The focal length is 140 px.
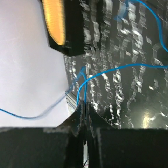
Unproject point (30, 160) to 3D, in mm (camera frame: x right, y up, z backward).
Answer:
(-12, -17, -30)

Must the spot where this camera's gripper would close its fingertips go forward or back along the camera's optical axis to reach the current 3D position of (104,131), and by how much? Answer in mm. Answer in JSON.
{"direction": "back", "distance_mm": 116}

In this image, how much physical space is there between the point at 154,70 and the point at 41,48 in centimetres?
53.8

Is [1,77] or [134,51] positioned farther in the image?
[1,77]

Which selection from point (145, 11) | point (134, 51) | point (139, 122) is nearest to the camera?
point (145, 11)

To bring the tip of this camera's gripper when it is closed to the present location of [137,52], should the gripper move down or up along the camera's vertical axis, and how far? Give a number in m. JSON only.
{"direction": "up", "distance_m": 0.086}

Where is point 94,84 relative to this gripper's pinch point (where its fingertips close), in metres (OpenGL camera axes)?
(0.036, 0.019, -0.331)

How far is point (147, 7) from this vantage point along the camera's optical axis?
0.763 feet

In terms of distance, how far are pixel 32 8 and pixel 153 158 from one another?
68.0cm

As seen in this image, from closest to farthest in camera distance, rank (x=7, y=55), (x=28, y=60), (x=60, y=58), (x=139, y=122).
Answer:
(x=139, y=122) → (x=7, y=55) → (x=28, y=60) → (x=60, y=58)

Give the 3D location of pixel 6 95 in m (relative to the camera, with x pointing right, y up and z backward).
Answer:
(-0.370, -0.054, -0.658)

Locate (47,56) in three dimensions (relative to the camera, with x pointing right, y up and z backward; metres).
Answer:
(-0.179, 0.136, -0.683)

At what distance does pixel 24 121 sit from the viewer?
752mm

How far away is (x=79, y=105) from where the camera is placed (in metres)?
0.126

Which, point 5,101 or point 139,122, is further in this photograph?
point 5,101

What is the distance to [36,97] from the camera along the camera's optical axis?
73.5 cm

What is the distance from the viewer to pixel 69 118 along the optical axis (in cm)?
9.6

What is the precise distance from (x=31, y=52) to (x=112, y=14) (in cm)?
45.2

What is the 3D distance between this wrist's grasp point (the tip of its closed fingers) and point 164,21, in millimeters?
188

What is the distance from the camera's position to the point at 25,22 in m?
0.583

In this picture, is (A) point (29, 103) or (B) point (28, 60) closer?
(B) point (28, 60)

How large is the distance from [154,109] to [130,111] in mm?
80

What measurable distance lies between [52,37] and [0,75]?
0.288 metres

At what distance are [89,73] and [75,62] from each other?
11.1cm

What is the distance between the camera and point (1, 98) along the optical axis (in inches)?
25.70

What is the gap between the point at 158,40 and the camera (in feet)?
0.767

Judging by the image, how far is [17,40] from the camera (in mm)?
595
